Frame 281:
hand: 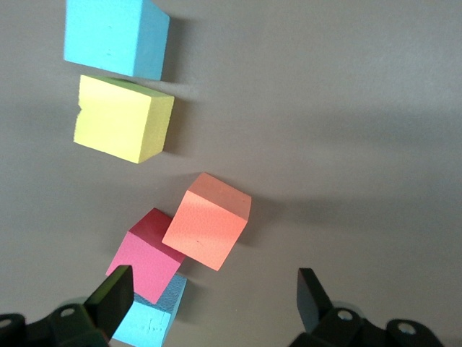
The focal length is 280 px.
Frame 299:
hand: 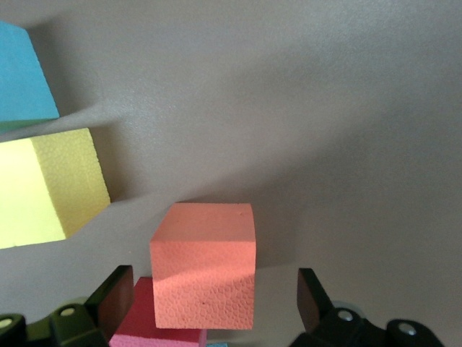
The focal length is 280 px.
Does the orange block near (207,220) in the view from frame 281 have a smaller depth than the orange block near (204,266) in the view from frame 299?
No
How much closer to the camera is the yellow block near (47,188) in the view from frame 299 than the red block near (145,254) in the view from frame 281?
5 in
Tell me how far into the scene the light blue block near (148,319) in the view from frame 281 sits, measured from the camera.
12 in
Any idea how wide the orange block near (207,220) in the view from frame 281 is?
2 in
